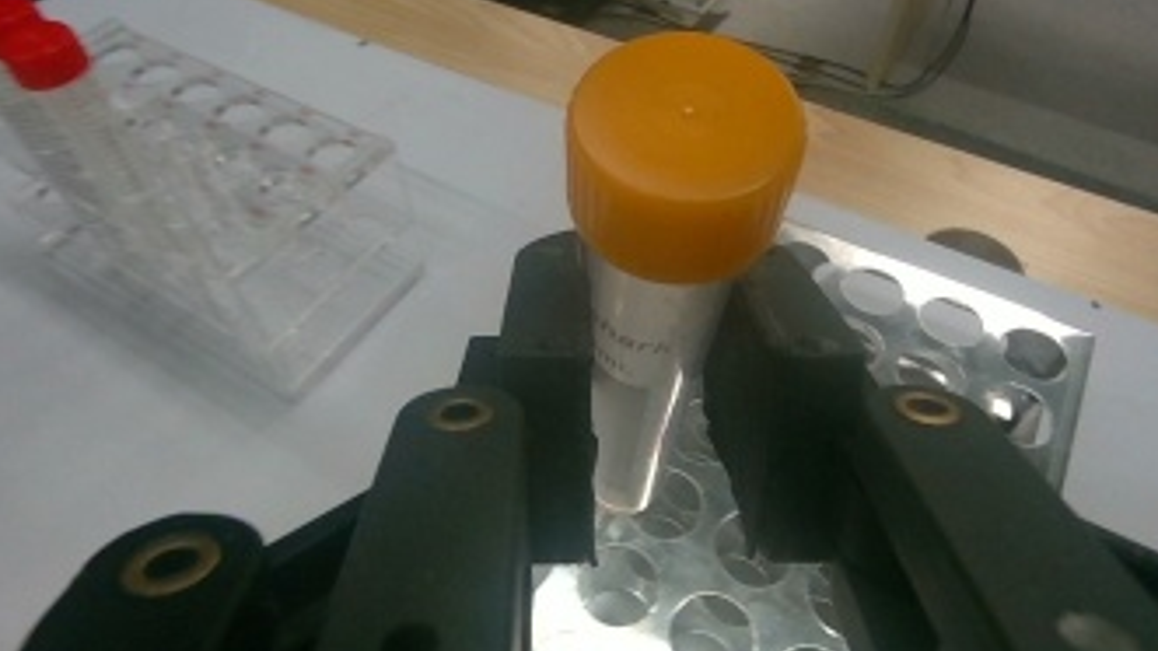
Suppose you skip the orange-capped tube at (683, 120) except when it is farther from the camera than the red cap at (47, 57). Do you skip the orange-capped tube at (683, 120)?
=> yes
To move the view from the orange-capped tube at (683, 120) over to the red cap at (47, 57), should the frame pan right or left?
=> left
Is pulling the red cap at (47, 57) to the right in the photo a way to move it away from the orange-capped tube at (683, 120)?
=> no
